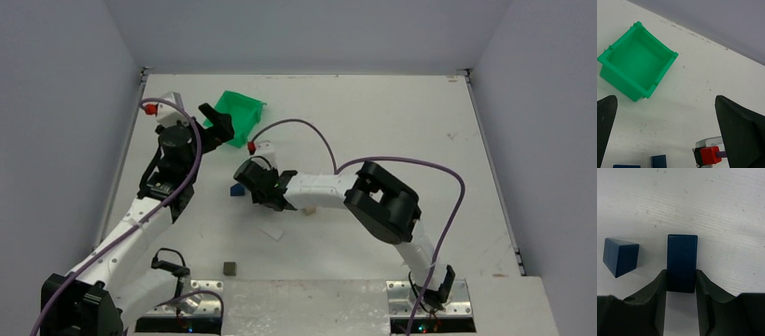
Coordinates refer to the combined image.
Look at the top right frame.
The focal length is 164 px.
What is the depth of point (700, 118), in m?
0.451
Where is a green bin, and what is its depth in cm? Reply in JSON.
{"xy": [621, 83], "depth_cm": 34.2}
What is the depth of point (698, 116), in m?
0.451
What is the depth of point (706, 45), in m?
0.595
